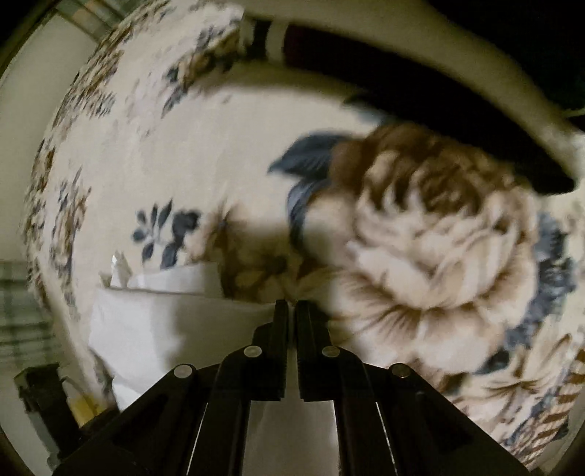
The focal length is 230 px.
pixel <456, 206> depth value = 13 centimetres.
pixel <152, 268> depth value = 20 centimetres.
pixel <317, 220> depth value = 16 centimetres.
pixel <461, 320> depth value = 13 centimetres.
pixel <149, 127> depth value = 21 centimetres.
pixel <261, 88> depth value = 17 centimetres.
